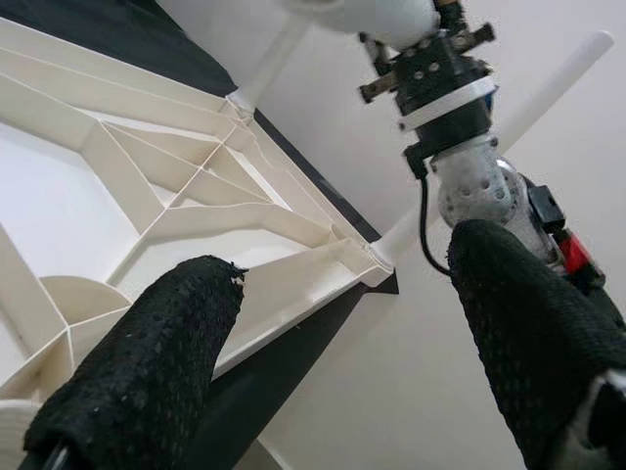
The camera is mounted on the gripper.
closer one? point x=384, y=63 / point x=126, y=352 point x=126, y=352
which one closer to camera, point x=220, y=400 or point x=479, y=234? point x=479, y=234
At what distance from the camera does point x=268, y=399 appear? 29.9 cm
